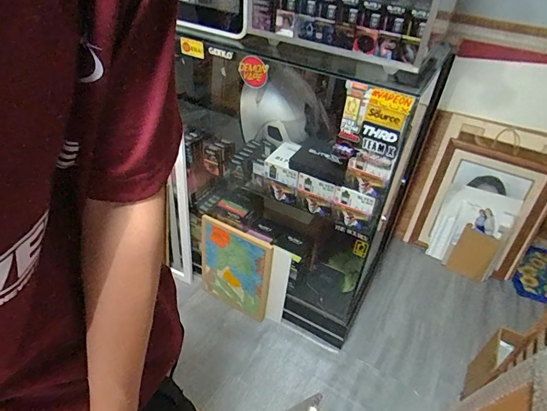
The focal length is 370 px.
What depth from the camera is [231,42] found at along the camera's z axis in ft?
3.031

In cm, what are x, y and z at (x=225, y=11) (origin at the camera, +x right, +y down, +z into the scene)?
(-11.6, -46.9, 90.6)

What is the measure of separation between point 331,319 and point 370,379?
9.69 inches

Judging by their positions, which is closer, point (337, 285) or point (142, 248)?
point (142, 248)

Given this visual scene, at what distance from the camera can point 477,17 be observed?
1.370m

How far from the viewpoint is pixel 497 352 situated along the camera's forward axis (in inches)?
44.57

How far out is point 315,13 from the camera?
801 millimetres

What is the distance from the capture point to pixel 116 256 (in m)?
0.336

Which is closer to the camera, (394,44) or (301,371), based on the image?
(394,44)

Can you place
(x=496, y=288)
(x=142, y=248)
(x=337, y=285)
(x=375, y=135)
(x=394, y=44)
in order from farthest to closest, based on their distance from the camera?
(x=496, y=288) → (x=337, y=285) → (x=375, y=135) → (x=394, y=44) → (x=142, y=248)

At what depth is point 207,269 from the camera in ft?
4.589

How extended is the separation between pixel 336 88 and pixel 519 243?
1061 millimetres

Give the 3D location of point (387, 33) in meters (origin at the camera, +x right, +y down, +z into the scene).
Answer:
(0.230, -0.345, 0.755)

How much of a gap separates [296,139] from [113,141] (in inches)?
35.73

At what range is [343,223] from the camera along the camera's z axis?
101.7cm

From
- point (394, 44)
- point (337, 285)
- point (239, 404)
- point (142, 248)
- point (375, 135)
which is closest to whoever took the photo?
point (142, 248)

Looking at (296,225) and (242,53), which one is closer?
(242,53)

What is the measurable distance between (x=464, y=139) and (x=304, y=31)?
0.997 meters

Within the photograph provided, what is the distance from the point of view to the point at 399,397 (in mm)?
1219

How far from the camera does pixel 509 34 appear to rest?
1.196 meters

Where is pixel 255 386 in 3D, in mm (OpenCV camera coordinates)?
(-58, 593, 1223)

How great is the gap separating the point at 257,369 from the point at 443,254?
3.244 ft

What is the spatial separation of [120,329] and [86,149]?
16.9 cm
